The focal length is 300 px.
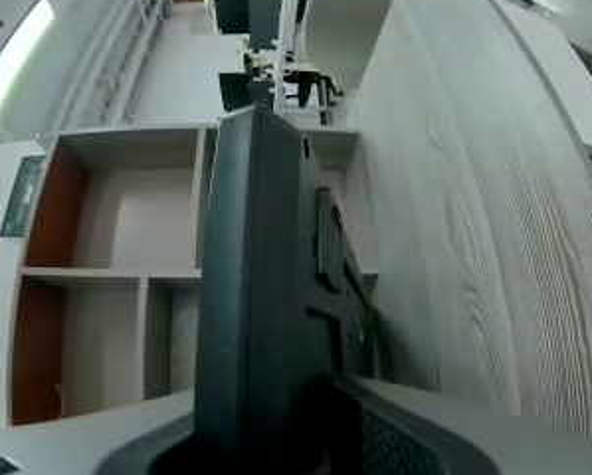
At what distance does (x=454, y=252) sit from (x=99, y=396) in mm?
585

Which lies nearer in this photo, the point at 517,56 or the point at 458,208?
the point at 517,56

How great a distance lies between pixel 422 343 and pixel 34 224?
58.0 cm

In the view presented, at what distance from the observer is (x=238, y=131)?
8.7cm

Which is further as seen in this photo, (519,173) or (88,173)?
(88,173)

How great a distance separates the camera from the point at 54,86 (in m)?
2.164

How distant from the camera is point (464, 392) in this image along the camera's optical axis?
0.229 m

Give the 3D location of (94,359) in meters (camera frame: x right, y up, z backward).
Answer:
(-0.359, -0.217, -0.457)

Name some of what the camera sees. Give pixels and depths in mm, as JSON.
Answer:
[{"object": "keyboard", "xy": [260, 311], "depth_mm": 75}, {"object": "desk", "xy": [493, 214], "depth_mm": 201}]

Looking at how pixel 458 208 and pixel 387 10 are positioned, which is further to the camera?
pixel 387 10

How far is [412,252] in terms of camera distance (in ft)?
1.086

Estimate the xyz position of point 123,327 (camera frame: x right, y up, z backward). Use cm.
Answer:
(-30.6, -16.1, -48.3)

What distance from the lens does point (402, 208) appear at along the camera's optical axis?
0.352 metres

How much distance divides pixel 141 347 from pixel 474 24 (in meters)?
0.511

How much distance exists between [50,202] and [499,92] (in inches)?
24.74

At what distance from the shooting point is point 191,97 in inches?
137.52

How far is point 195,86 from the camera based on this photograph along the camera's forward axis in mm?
3554

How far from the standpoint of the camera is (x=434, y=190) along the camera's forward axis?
0.283m
